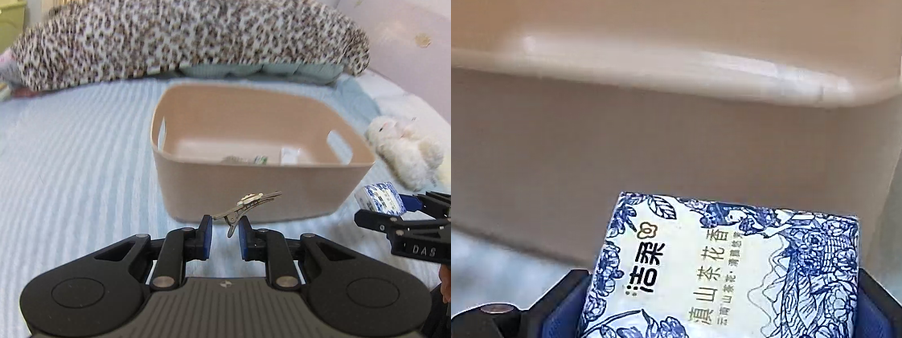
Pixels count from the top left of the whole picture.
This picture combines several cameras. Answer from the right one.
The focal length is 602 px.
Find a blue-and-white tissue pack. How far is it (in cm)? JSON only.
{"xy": [722, 288], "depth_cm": 12.0}
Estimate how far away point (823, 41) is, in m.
0.36
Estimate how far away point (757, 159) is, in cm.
18.3
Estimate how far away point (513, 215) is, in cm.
25.1
